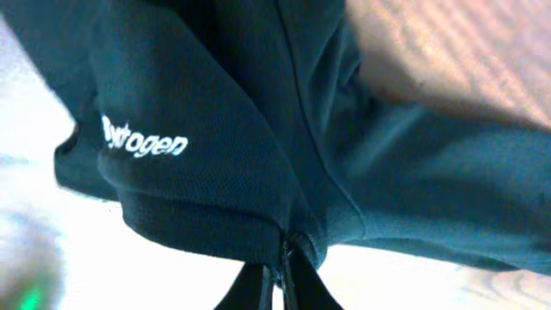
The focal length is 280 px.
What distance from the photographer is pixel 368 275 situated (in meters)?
0.35

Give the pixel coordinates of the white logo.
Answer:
(144,140)

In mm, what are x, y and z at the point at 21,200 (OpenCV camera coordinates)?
(-188, 33, 204)

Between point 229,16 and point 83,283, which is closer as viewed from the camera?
point 229,16

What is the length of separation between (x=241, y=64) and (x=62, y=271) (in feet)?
0.77

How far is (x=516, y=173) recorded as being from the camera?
296 mm

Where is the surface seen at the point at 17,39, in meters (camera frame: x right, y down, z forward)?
(-0.150, -0.067, 0.159)

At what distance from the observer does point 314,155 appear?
234 millimetres

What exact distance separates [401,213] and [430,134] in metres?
0.08

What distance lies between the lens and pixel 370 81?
0.23 m

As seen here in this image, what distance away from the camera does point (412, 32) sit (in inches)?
8.63

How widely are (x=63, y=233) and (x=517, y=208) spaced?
0.45 m

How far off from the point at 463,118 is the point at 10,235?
405 millimetres

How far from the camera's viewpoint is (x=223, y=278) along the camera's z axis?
0.29 metres

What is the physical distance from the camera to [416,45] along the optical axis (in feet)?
0.74

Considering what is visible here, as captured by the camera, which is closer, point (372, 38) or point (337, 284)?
point (372, 38)

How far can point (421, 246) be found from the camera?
1.054ft

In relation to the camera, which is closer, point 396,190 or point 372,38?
point 372,38
